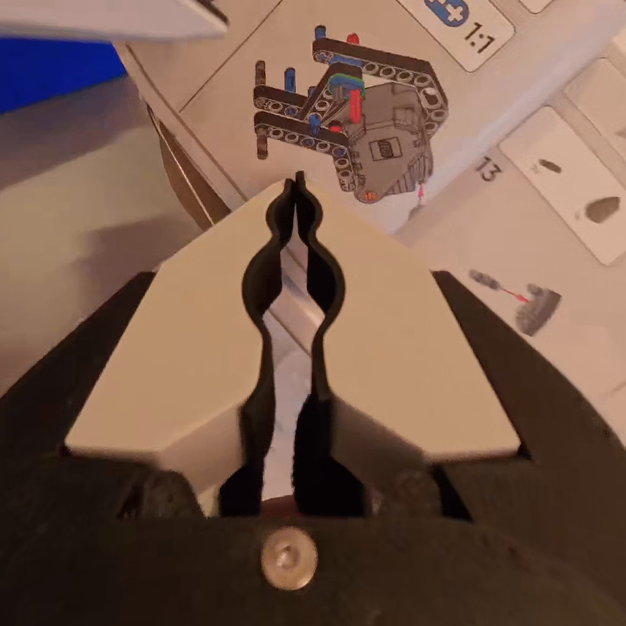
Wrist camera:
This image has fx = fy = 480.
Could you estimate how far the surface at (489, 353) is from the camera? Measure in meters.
~0.082 metres.
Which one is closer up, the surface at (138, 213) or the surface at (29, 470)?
The surface at (29, 470).
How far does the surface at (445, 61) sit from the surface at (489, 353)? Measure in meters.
~0.099 metres.
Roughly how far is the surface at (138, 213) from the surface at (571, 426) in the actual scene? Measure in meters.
~0.316 metres.
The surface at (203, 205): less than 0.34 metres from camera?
Yes.
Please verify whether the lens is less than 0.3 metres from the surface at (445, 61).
Yes.
